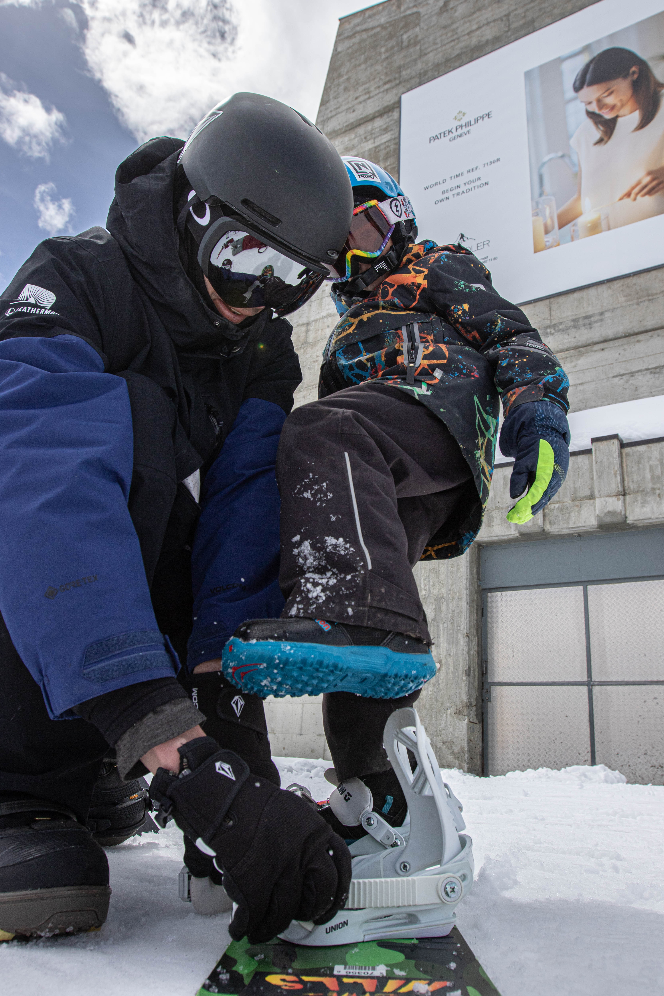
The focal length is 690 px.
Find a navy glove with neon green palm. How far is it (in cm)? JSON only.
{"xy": [535, 455], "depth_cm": 88.3}
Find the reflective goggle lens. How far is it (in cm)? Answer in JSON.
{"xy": [258, 275], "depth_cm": 91.0}
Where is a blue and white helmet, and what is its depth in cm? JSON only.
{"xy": [372, 228], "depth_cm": 117.0}
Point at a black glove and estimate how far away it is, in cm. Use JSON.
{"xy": [256, 841], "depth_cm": 58.6}
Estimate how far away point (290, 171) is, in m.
0.867
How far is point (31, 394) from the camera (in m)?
0.702
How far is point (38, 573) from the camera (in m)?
0.623
